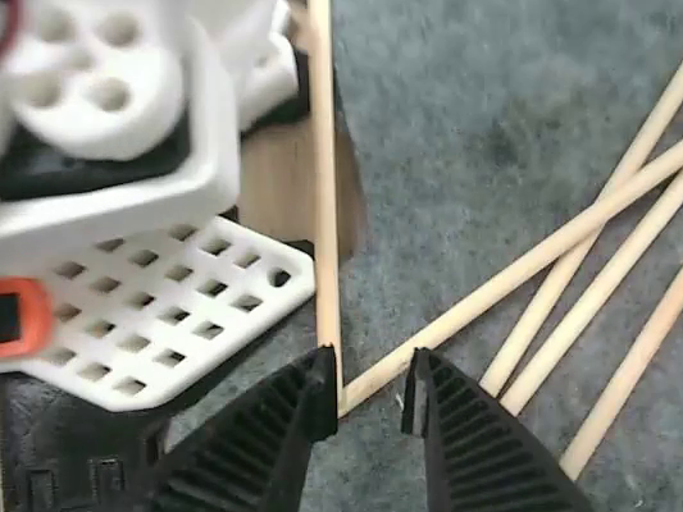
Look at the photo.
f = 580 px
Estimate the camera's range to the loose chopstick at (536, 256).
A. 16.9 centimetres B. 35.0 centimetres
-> A.
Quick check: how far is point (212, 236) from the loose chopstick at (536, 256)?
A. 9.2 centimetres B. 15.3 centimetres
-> A.
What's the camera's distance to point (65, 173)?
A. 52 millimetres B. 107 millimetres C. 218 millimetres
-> B.
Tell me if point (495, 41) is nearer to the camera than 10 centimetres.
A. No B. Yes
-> A.
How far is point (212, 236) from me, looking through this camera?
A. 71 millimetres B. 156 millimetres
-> B.
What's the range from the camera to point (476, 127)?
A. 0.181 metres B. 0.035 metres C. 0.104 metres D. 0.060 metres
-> A.
